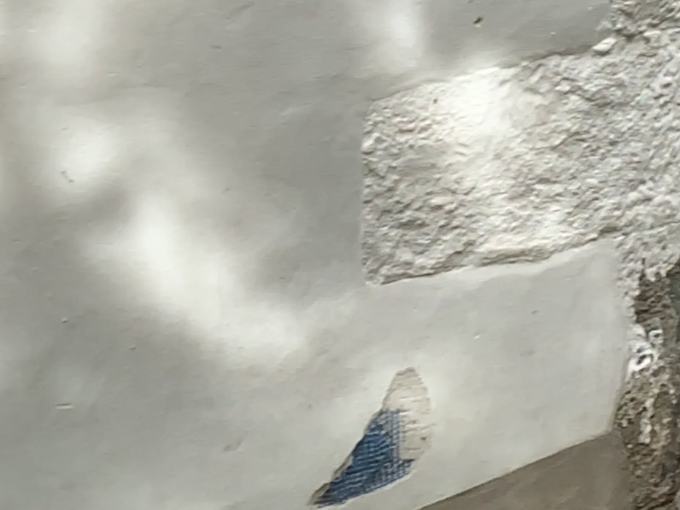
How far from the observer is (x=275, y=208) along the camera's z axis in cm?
174

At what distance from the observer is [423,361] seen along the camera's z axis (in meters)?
1.95

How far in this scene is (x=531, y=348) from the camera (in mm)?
2050

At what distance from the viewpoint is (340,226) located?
180 centimetres

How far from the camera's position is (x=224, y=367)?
1.79 metres

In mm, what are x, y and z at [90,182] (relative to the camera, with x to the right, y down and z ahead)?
(-285, -85, 1602)

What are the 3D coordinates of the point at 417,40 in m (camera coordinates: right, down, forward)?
(0.10, -0.28, 1.75)

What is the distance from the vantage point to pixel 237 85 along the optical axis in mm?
1649

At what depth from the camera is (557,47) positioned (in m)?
1.87

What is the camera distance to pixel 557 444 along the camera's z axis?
2.15 metres

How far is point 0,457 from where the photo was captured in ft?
5.49
